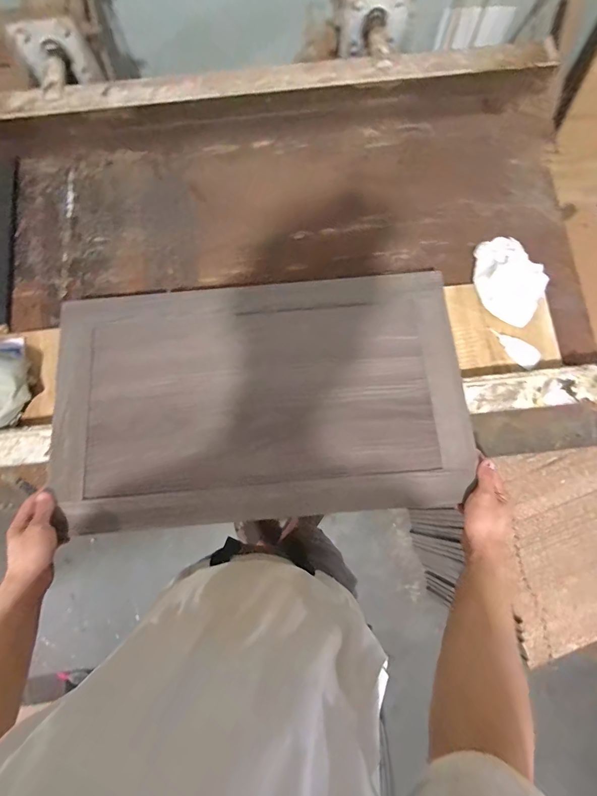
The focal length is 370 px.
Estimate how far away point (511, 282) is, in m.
0.65
